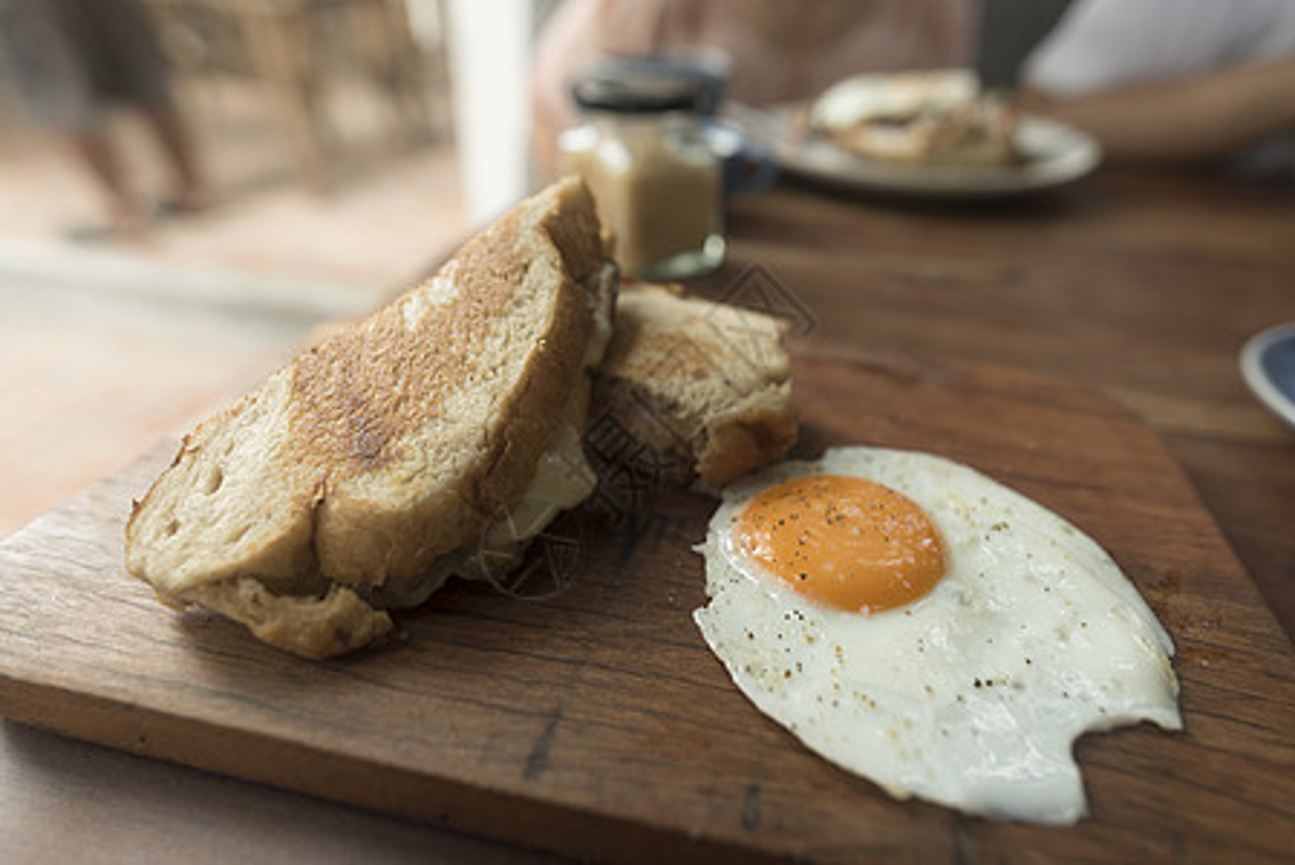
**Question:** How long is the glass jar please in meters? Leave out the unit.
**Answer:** 0.080

